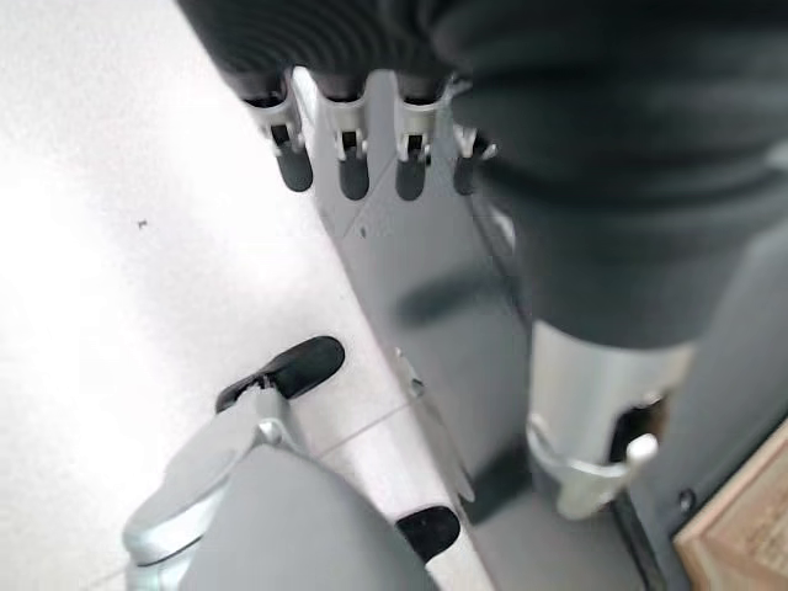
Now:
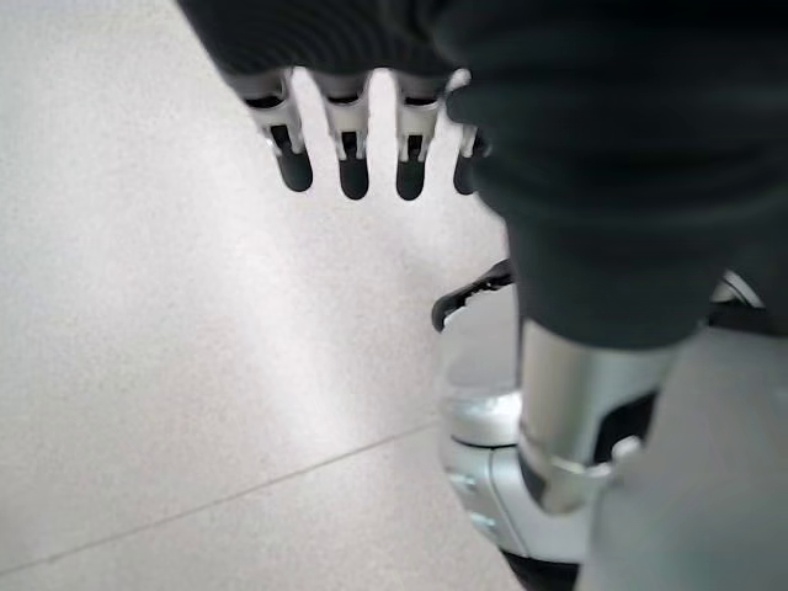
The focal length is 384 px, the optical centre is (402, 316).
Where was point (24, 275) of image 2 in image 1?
out of view
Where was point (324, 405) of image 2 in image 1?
[101, 518]
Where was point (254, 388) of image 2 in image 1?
[10, 513]
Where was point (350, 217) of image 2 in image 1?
[127, 321]
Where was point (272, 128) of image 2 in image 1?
on the gripper
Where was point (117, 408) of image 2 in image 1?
out of view
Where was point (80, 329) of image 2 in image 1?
out of view
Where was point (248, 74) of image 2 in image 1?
on the gripper
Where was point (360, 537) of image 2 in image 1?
out of view
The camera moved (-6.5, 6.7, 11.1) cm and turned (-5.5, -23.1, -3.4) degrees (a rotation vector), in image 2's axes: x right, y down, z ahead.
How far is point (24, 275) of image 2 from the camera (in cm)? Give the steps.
In image 1: out of view, so can't triangulate
Depth ≈ 55.2 cm
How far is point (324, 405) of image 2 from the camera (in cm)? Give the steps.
In image 1: (101, 518)
Lens distortion: small
Without the rotation = (101, 518) rotated by (5.5, 23.1, 3.4) degrees = (298, 431)
Parallax in x = 298 − 324 = -26 px
Pixels from centre = 298 − 402 = -104 px
Depth = (focal length × move right − pixels from centre × move ahead) / parallax = (384 × (-6.5) − (-104) × 11.1) / (-26) = (-2496 − (-1154.4)) / (-26) = -1341.6 / (-26) = 51.6 cm
